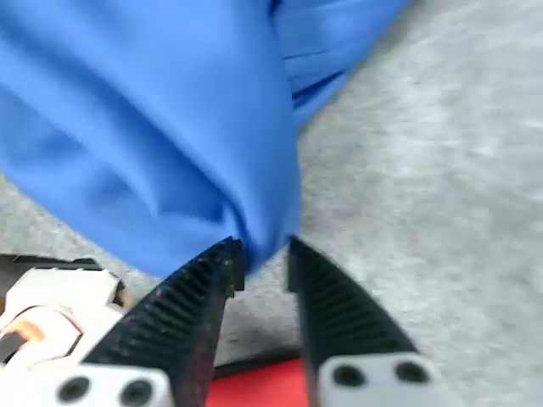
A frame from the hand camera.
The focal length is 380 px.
**What distance is there between point (x=372, y=371) and point (x=82, y=238)?
Options: 16.6 cm | 4.3 cm | 6.7 cm | 10.6 cm**
16.6 cm

**Would you say point (x=487, y=229) is behind point (x=82, y=238), depth-wise, from the camera's view?
Options: No | Yes**
No

**In this picture, how far from the camera is point (x=372, y=371)?
Options: 34.6 cm | 16.1 cm | 7.5 cm | 3.5 cm**
7.5 cm

**Depth of point (x=278, y=309) from the viewer?
Options: 21.0 cm | 10.6 cm | 41.7 cm | 82.7 cm**
21.0 cm

**Which sits in front relative to the camera, point (x=19, y=193) or point (x=271, y=337)?
Options: point (x=19, y=193) | point (x=271, y=337)**
point (x=19, y=193)

**Any idea how far point (x=278, y=309) is from point (x=271, y=337)?
Options: 0.3 cm | 1.2 cm | 0.6 cm | 2.5 cm**
2.5 cm

